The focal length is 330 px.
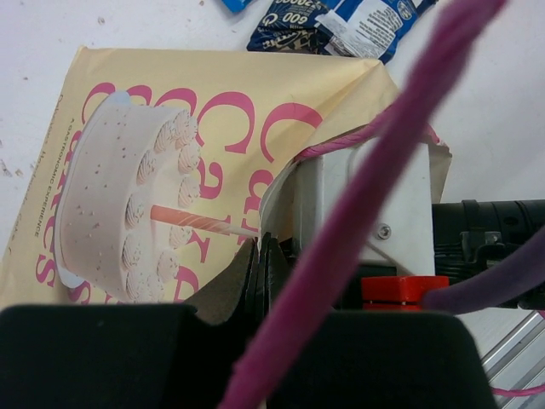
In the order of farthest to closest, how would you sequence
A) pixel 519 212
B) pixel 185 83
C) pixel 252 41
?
pixel 252 41
pixel 185 83
pixel 519 212

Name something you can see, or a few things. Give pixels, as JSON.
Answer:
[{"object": "purple cable", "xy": [357, 213]}]

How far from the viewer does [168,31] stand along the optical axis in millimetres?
355

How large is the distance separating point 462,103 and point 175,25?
0.330 m

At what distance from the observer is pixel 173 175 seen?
0.184 meters

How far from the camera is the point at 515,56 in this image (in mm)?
381

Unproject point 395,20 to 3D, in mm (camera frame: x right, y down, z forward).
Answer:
(120, -192, 337)

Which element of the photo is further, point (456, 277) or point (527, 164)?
point (527, 164)

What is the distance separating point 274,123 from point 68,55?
0.307m

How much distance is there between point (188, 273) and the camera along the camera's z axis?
0.179 m

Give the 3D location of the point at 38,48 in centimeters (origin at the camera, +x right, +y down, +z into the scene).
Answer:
(-25.0, -16.5, 34.4)

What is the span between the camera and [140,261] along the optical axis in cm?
18.2

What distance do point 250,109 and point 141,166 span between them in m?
0.067

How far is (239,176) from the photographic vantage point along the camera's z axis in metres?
0.172

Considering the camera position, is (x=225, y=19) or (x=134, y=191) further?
(x=225, y=19)

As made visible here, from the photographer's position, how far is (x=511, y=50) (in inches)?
15.02

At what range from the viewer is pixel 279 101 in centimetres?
16.6

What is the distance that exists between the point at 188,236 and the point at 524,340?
0.386 m
